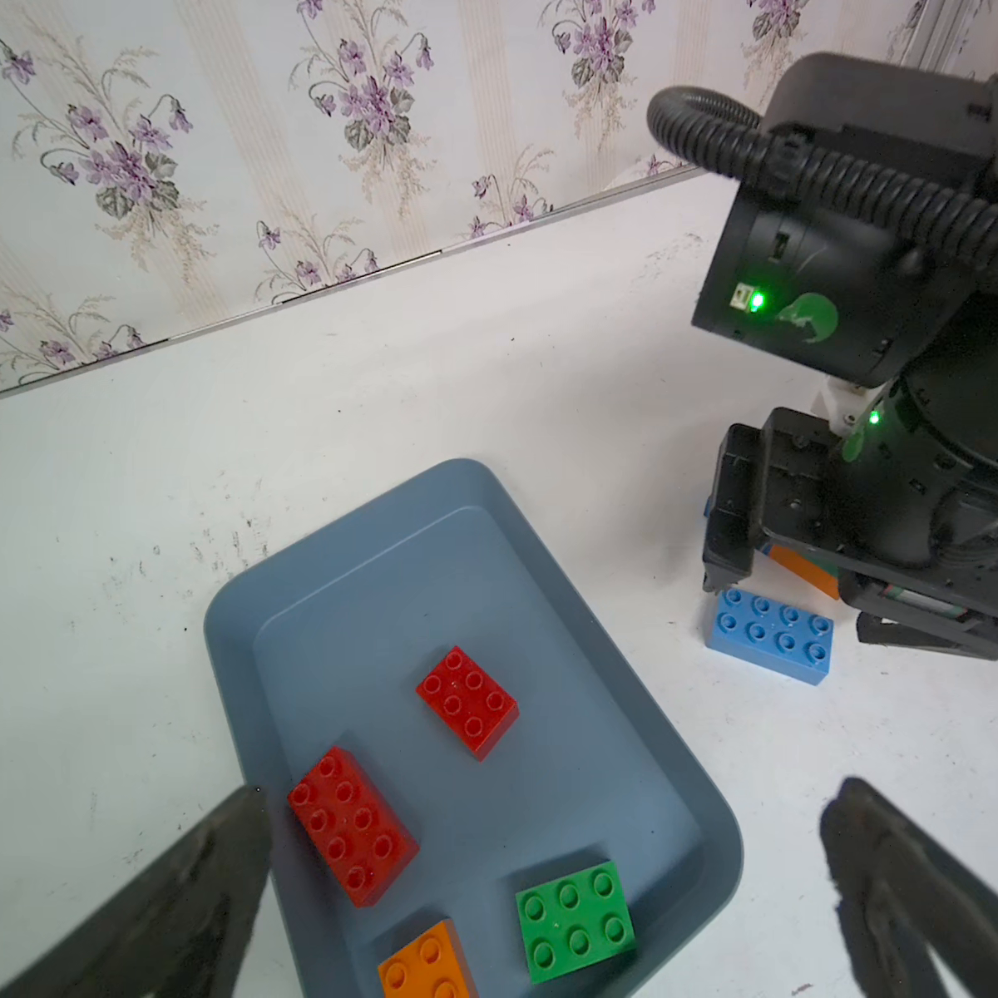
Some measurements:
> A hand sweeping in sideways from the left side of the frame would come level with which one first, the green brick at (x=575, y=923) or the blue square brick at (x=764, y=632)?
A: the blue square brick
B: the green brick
B
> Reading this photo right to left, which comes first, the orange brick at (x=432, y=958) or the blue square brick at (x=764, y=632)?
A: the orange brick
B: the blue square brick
B
